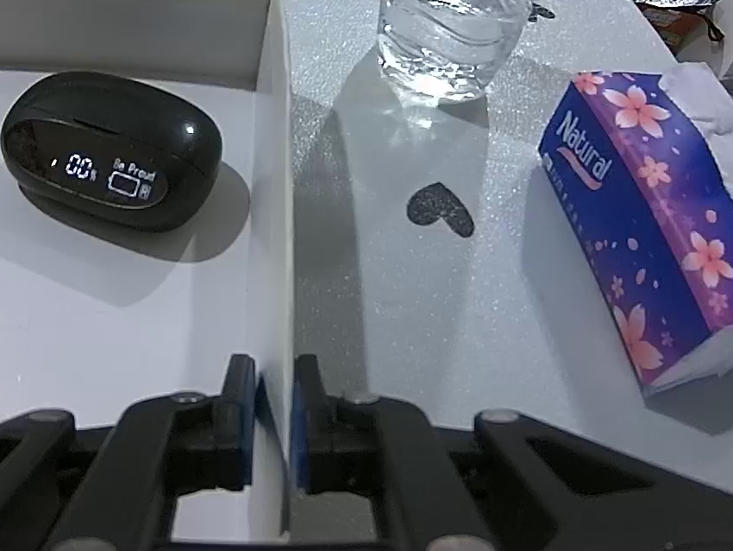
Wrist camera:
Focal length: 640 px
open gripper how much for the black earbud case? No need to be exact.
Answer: For the black earbud case, the width is 5 cm.
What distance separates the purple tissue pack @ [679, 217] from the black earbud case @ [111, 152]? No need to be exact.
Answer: A straight line from the purple tissue pack to the black earbud case would be 18 cm long.
